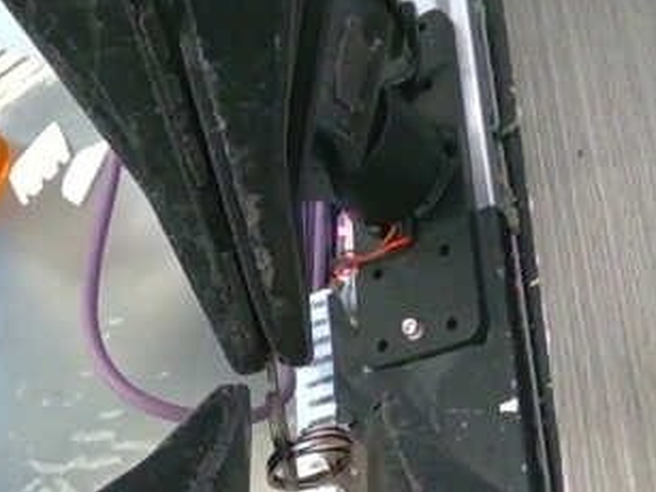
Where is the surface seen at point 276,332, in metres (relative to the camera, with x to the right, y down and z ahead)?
(-0.008, 0.014, 0.149)

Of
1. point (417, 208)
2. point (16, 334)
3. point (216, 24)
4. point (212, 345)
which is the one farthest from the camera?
point (16, 334)

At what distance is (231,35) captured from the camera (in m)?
0.119

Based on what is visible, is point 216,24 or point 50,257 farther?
point 50,257

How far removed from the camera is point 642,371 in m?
0.381

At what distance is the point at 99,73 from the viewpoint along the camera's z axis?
0.121 m

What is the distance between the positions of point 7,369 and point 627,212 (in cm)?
46.6

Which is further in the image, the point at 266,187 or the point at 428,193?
the point at 428,193

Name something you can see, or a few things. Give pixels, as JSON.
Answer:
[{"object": "key ring", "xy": [308, 458]}]

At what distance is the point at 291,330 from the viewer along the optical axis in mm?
150

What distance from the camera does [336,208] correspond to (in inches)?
20.09

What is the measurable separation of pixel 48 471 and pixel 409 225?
1.006 ft

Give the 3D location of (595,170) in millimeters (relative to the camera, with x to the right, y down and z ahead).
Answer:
(124, -35, 431)

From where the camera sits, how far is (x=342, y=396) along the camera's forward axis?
470mm

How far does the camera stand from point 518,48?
1.598ft

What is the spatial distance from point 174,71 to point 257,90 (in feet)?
0.037

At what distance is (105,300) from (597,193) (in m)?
0.348

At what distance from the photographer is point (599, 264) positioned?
41.2cm
